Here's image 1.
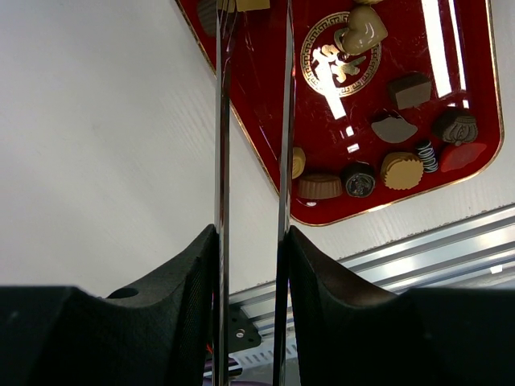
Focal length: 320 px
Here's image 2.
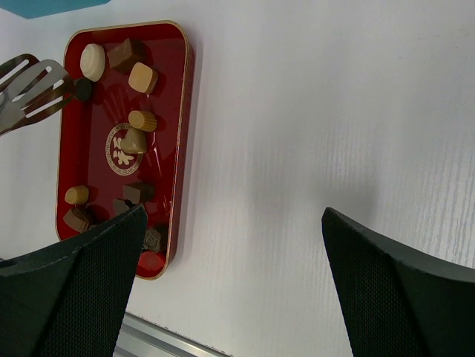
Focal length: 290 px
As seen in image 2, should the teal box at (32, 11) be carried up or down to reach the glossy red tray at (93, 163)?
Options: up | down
down
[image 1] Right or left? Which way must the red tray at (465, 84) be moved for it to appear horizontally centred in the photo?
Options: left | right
left
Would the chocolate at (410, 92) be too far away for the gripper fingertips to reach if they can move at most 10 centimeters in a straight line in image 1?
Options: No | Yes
Yes
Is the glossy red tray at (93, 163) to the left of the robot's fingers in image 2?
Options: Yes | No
Yes
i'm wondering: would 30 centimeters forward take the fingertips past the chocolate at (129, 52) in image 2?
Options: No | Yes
Yes
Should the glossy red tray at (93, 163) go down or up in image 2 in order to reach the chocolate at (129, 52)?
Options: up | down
up
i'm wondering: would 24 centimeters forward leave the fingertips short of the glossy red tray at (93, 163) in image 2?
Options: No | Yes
No
